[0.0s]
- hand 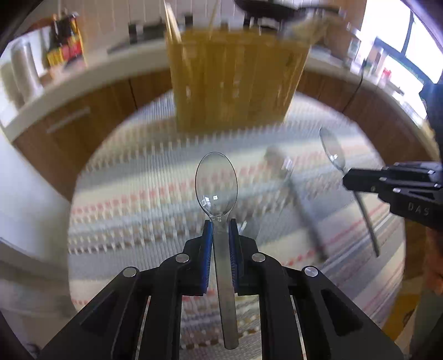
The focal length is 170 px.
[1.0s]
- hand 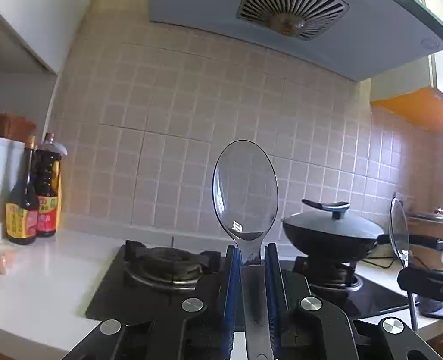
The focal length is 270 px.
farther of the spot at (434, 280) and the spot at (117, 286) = spot at (117, 286)
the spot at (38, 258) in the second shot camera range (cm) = 48
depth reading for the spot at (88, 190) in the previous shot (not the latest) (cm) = 19
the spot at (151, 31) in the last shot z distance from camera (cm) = 82
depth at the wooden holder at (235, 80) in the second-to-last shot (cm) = 18
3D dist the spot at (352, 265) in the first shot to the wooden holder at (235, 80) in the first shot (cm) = 29
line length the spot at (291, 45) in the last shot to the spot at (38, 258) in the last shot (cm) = 104
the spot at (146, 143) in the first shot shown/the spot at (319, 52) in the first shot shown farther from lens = spot at (319, 52) in the first shot shown
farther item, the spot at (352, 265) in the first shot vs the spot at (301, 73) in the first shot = spot at (301, 73) in the first shot
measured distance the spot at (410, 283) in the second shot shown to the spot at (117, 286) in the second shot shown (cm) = 48
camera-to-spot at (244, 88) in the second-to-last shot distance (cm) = 20
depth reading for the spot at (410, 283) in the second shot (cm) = 14
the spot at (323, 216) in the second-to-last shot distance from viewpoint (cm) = 19
